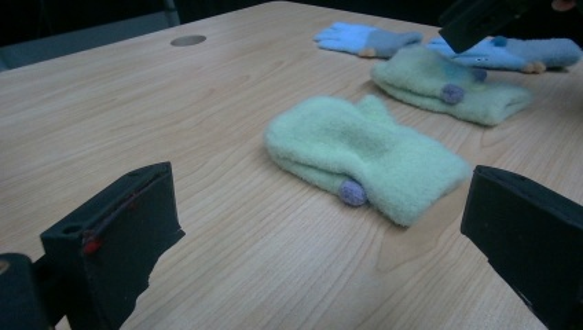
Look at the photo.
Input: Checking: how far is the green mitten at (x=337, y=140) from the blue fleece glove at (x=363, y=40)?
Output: 8.8 inches.
